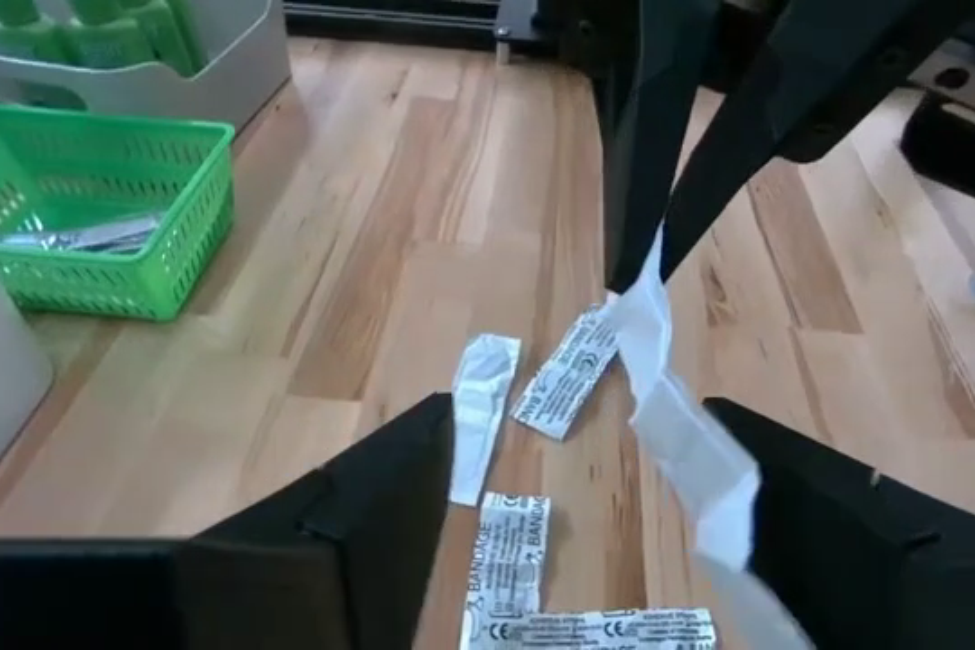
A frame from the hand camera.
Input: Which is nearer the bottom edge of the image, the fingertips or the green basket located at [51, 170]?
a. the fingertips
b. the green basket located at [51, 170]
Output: a
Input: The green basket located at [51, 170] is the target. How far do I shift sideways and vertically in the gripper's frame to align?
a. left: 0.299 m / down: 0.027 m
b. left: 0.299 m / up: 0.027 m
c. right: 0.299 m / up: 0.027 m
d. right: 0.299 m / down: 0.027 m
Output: b
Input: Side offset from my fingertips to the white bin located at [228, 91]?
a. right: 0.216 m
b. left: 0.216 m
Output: b
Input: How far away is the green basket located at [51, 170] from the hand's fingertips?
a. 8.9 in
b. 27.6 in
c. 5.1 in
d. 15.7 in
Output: d
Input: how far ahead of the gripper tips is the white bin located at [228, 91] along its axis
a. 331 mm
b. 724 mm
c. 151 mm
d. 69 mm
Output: a
